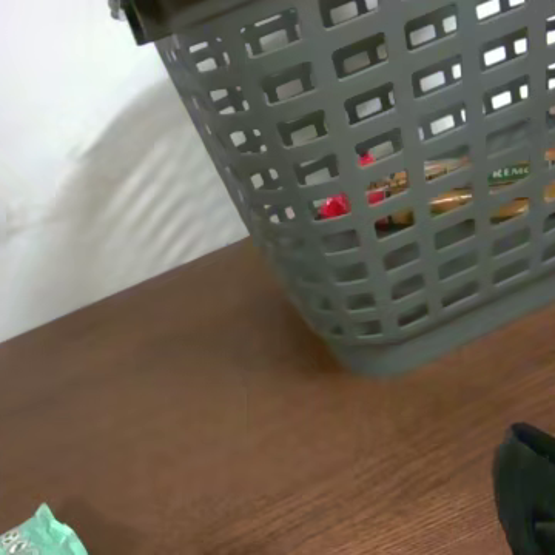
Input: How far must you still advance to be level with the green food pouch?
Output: 5.4 in.
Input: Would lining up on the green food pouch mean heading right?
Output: Nope.
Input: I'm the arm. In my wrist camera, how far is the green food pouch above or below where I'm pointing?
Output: 8.2 in down.
